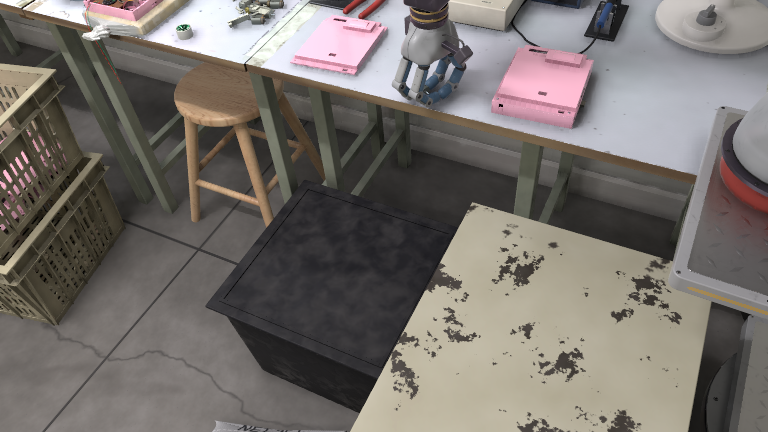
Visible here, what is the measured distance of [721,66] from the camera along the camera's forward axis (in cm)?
109.7

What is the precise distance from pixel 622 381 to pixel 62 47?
4.974 feet

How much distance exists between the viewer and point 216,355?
1642mm

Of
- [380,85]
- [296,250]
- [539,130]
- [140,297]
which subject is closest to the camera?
[539,130]

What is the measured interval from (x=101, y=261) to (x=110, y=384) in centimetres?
43.0

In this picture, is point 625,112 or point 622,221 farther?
point 622,221

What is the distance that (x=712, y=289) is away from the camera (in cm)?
73.0

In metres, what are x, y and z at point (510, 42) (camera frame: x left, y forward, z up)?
(-0.240, 1.191, 0.329)

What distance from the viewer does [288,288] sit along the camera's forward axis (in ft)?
4.56

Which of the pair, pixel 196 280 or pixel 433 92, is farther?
pixel 196 280

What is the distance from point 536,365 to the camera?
90.5 cm

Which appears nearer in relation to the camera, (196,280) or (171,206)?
(196,280)

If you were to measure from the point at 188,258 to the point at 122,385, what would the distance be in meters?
0.41

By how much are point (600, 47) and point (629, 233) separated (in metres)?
0.81

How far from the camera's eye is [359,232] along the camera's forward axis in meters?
1.48

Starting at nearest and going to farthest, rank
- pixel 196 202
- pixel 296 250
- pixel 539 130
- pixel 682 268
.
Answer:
1. pixel 682 268
2. pixel 539 130
3. pixel 296 250
4. pixel 196 202

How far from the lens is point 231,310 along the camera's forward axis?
4.463 feet

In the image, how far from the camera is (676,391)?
86.4cm

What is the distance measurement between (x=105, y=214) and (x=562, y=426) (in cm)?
150.1

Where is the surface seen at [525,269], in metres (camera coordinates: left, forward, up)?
(-0.229, 1.020, -0.087)

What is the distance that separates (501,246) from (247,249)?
3.355 feet

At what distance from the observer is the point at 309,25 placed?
1.28m

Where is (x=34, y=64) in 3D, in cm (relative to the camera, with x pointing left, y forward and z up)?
(146.9, 264.3, 63.7)
